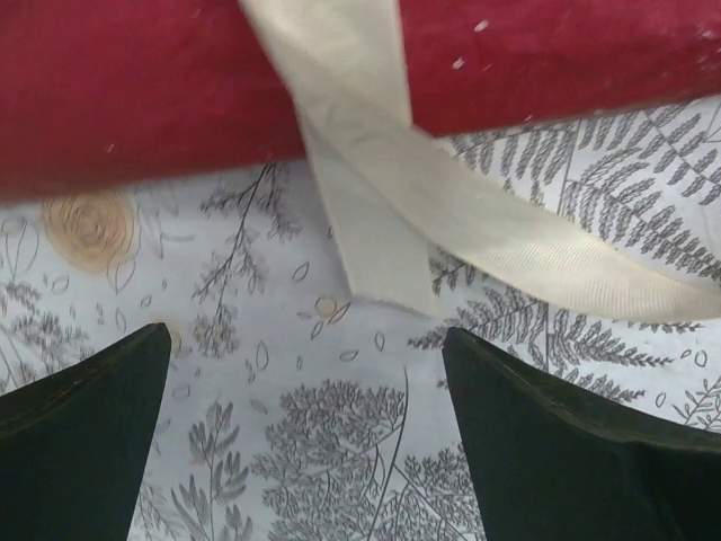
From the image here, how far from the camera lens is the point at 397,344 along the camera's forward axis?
0.537ft

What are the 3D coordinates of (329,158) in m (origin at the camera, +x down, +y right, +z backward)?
(-0.027, -0.008, -0.117)

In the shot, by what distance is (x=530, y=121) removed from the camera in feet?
0.36

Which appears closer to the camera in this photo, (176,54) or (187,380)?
(176,54)

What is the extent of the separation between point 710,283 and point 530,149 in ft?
0.21

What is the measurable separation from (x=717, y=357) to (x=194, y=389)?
172 mm

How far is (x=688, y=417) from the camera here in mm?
157

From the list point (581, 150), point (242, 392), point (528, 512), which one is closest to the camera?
point (528, 512)

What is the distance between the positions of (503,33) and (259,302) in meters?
0.11

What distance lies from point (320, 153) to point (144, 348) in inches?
2.67

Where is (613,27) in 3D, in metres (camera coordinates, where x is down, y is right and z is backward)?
(-0.044, 0.046, -0.092)

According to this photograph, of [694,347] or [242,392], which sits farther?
[242,392]

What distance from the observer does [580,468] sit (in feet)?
0.26

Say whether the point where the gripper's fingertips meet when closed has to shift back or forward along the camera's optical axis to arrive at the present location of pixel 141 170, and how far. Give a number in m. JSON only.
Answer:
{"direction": "back", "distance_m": 0.026}

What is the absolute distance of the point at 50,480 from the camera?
0.08 m

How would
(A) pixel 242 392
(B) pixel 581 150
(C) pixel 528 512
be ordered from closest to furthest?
(C) pixel 528 512
(B) pixel 581 150
(A) pixel 242 392

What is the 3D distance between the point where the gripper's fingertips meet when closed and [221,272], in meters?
0.04

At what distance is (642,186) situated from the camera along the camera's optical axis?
5.52 inches

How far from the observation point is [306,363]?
171 millimetres

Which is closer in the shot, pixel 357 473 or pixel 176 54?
pixel 176 54

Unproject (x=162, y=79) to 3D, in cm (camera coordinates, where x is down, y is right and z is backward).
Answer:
(-4.3, -4.4, -10.4)

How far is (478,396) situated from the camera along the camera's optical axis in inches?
4.89

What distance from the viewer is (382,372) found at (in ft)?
0.55

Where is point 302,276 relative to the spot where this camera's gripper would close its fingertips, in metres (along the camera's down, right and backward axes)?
(-0.018, -0.004, -0.014)

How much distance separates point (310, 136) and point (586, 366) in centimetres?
11.2

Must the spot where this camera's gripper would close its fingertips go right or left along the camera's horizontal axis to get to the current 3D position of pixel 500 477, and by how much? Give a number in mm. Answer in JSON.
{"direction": "right", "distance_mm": 47}

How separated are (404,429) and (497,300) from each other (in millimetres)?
57
